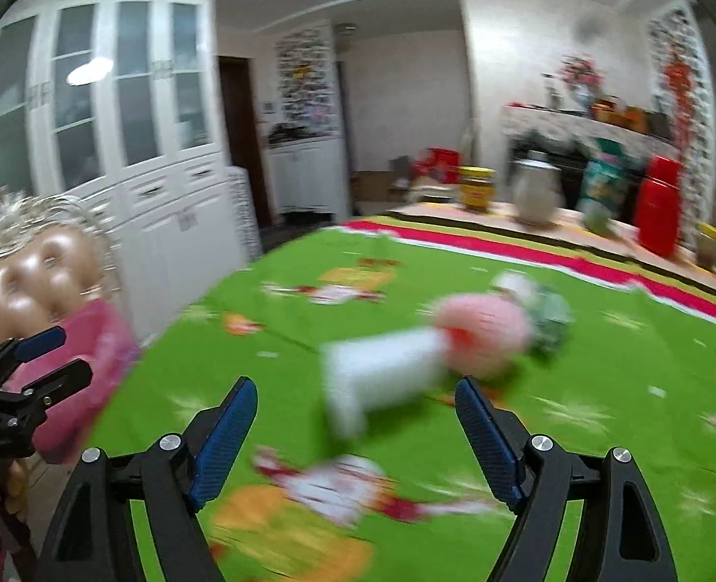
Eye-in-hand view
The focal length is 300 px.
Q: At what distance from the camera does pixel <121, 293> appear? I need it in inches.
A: 26
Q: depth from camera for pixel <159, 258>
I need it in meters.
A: 1.44
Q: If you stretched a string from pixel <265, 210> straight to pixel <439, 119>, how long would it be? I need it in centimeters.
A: 242
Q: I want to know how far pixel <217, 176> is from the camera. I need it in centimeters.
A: 174
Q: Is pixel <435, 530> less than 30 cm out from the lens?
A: Yes.
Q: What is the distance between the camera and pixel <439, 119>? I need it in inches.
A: 130
